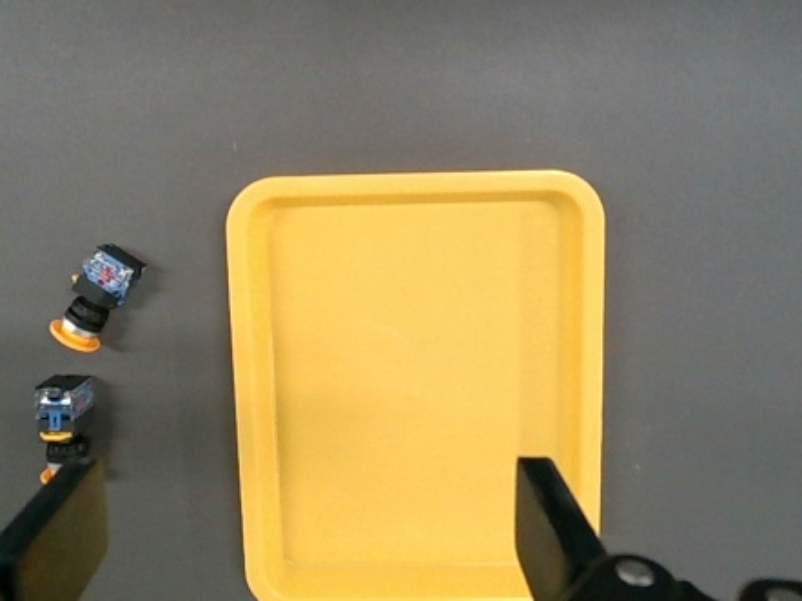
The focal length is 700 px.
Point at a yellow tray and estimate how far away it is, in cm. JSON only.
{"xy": [418, 387], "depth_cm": 54.0}
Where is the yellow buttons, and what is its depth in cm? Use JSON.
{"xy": [64, 414], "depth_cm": 52.5}
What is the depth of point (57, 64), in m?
0.53
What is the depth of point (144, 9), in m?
0.52
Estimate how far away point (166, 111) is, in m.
0.53
